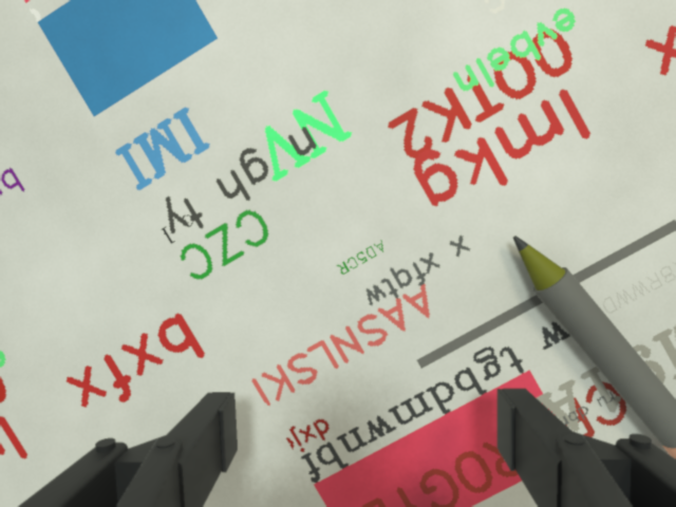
What's the camera's distance to the marker at (603, 344)?
Answer: 16.6 centimeters
Camera-to-spot at pixel (273, 483) range?
Answer: 19.1 centimeters
is the camera less than 30 centimeters away from the spot at pixel (350, 117)
(Y/N)
Answer: Y
Please determine how far apart the marker at (603, 344) and the spot at pixel (389, 242) are.
Answer: 8.3 centimeters
